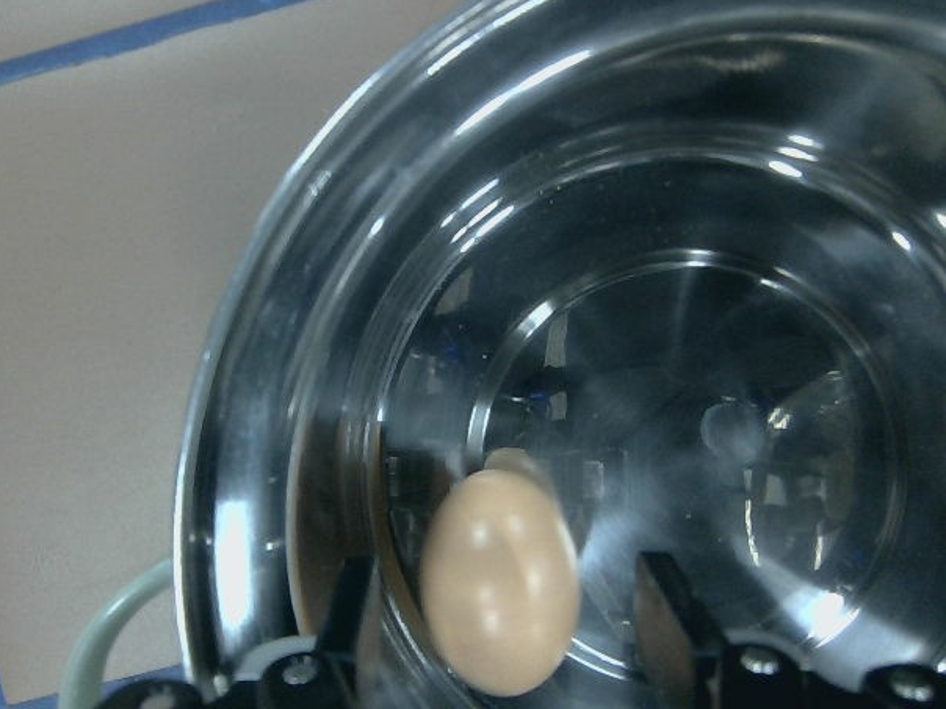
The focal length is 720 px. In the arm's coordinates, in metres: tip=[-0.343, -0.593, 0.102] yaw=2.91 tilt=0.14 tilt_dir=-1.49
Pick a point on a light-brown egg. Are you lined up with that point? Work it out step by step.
Light-brown egg: pixel (498, 564)
Going straight down, the gripper lands at: (502, 562)
Error right in the image: about -0.001 m
Error up in the image: about 0.000 m
Image right, in the arm's axes = (cos(yaw), sin(yaw)) = (cos(2.91), sin(2.91)) = (-0.973, 0.230)
Image up, in the arm's axes = (-sin(yaw), cos(yaw)) = (-0.230, -0.973)
Move = error right * image right + error up * image up = -0.001 * (-0.973, 0.230) + 0.000 * (-0.230, -0.973) = (0.001, 0.000) m
Goal = tip + move = (-0.343, -0.593) + (0.001, 0.000) = (-0.342, -0.593) m
Length of the move = sqrt(0.001^2 + 0.000^2) = 0.001 m
Lined up (within 0.02 m)? 0.001 < 0.02, so yes
